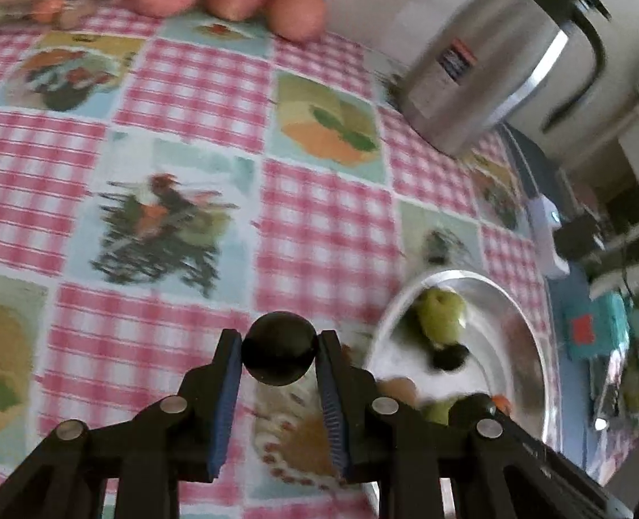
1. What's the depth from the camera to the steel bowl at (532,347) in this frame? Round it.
30cm
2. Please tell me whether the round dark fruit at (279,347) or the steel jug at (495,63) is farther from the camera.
The steel jug
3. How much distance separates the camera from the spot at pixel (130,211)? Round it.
20cm
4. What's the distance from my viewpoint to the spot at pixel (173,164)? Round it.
23cm
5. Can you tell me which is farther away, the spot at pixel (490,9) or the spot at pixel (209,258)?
The spot at pixel (490,9)
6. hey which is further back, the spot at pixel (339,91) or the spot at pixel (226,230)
The spot at pixel (339,91)
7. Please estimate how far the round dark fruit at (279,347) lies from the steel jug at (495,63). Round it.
35cm
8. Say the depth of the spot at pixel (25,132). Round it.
18cm
